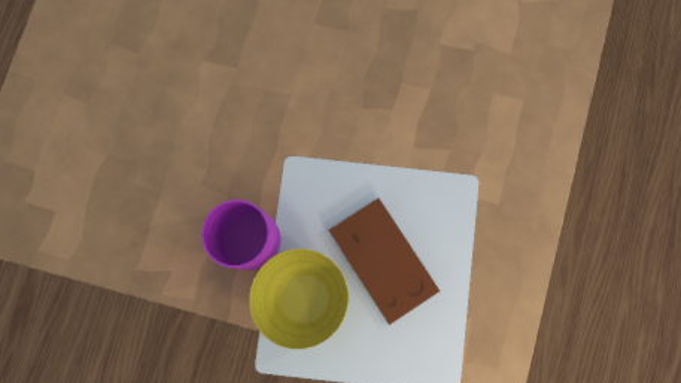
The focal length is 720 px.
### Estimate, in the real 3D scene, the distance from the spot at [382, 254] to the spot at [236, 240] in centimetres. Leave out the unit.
22.6

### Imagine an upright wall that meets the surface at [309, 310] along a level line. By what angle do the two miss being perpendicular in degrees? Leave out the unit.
0

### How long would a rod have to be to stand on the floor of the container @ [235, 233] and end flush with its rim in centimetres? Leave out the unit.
10.0

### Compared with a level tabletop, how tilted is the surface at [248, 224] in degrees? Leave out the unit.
0

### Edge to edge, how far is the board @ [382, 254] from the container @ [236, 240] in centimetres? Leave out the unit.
7.5

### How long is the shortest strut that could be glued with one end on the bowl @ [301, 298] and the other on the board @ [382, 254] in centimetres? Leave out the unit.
3.2

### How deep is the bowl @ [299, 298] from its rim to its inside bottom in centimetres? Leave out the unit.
5.8

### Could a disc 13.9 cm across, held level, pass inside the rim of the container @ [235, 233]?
No.

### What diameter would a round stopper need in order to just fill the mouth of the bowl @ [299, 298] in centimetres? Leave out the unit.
14.0

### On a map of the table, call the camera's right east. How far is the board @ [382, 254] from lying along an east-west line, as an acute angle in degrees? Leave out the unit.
58

